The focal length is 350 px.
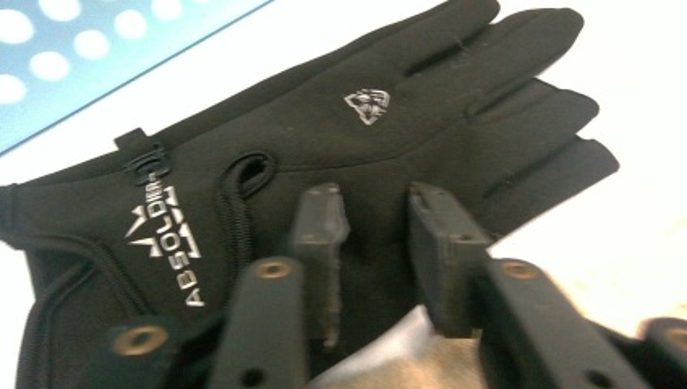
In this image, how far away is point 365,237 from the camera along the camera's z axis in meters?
0.096

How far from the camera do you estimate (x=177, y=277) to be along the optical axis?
9.0cm

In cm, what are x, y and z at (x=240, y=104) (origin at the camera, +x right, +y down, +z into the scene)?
(-3.5, -3.0, 11.9)

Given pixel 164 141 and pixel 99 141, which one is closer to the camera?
pixel 164 141

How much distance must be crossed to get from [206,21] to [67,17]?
49mm

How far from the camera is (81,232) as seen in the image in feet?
0.302

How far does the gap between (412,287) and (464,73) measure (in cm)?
7.9

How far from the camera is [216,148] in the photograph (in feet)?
0.347

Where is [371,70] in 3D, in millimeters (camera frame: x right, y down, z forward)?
(10, -44, 125)

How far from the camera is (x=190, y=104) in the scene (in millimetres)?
138

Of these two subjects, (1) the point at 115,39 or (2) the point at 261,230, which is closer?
(2) the point at 261,230

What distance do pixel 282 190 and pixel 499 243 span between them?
2.44 inches

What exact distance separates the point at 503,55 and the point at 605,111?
0.045 meters

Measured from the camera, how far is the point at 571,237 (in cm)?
10.9

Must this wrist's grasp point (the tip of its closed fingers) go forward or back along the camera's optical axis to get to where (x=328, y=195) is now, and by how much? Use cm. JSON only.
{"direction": "back", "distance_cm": 1.9}

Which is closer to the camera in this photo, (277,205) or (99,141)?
(277,205)

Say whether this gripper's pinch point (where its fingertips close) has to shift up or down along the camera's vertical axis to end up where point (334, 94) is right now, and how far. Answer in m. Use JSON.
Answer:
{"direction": "up", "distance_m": 0.040}

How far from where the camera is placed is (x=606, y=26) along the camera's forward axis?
0.511ft

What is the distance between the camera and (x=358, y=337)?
87 millimetres

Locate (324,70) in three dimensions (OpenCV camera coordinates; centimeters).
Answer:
(-0.7, -4.5, 12.7)

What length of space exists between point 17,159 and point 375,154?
130 mm

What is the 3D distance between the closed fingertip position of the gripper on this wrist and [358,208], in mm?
15

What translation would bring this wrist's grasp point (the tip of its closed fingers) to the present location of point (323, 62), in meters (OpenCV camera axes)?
(-0.016, -0.055, 0.017)

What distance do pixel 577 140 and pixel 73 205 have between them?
151 mm

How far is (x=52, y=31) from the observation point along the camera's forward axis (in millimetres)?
111
